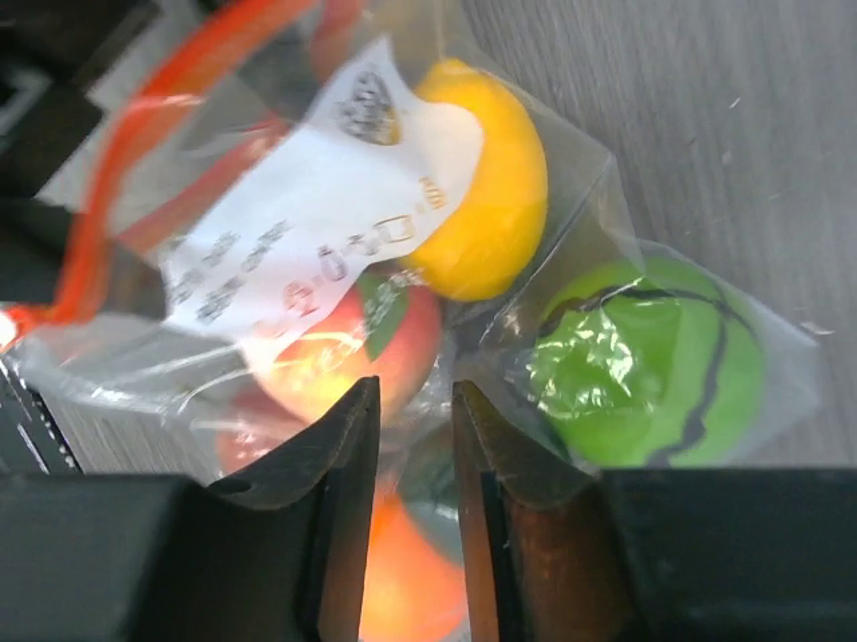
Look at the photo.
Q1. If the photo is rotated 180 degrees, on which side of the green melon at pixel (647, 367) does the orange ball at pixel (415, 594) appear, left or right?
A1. right

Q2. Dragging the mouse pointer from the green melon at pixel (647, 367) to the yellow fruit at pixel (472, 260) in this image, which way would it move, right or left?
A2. left

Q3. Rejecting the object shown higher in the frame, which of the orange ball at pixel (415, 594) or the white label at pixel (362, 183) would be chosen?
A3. the orange ball

